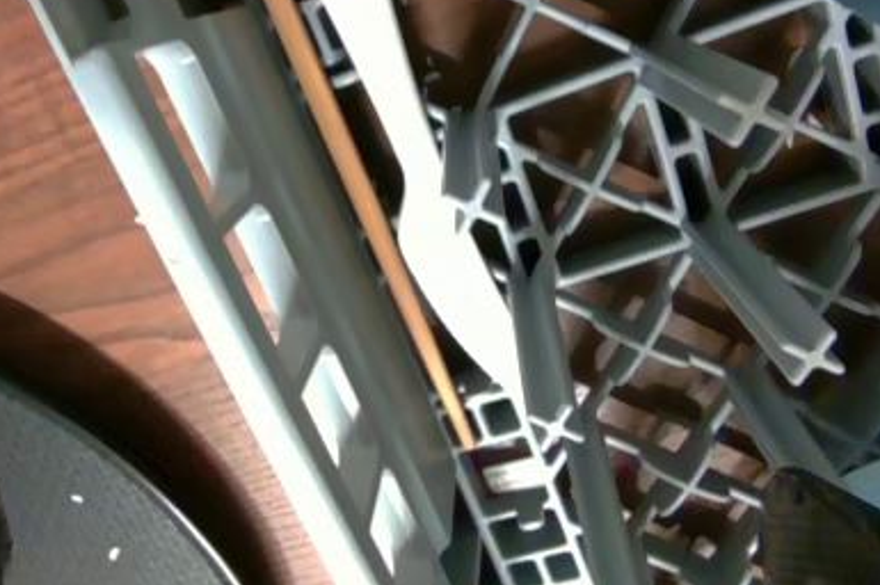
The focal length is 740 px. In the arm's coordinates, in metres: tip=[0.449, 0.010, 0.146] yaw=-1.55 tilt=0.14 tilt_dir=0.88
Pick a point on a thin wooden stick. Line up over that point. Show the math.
Thin wooden stick: pixel (403, 286)
Where the gripper would land: (431, 241)
Error right in the image ≈ -0.008 m
Error up in the image ≈ -0.017 m
Image right, in the arm's axes = (cos(yaw), sin(yaw)) = (cos(-1.55), sin(-1.55)) = (0.021, -1.000)
Image up, in the arm's axes = (-sin(yaw), cos(yaw)) = (1.000, 0.021)
Move = error right · image right + error up · image up = -0.008 · (0.021, -1.000) + (-0.017) · (1.000, 0.021) = (-0.017, 0.008) m
Goal = tip + move = (0.449, 0.010) + (-0.017, 0.008) = (0.432, 0.018) m
Distance to move = √((-0.017)² + 0.008²) = 0.019 m
Already lined up (within 0.02 m)? 0.019 < 0.02, so yes
